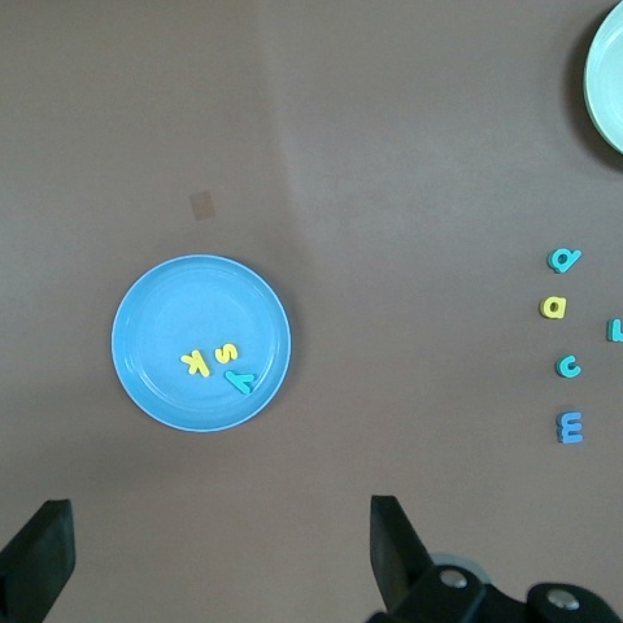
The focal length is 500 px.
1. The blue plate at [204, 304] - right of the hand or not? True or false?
False
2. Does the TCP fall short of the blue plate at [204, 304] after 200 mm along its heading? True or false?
True
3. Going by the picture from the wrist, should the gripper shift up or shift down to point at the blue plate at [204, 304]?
Up
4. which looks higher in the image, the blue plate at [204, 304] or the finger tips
The blue plate at [204, 304]
